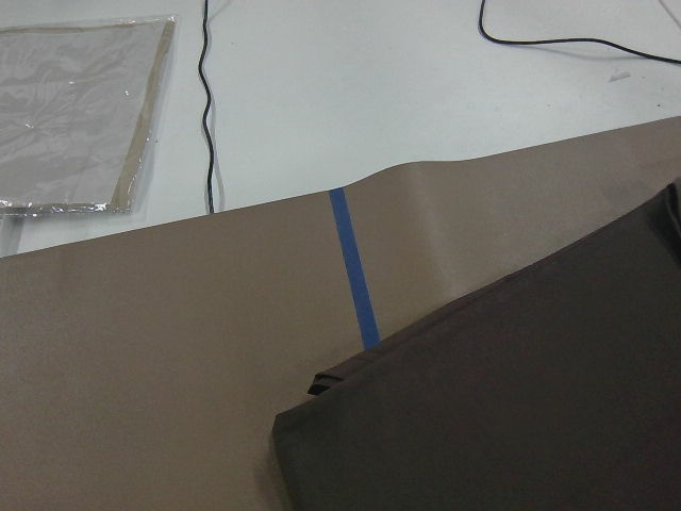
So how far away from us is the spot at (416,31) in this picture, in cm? 56.5 centimeters
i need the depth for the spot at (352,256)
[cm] 31.8 centimeters
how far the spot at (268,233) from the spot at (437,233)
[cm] 11.2 centimeters
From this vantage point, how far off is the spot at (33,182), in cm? 49.3 centimeters
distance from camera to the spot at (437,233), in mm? 320 millimeters
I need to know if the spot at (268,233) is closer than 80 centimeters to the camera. Yes
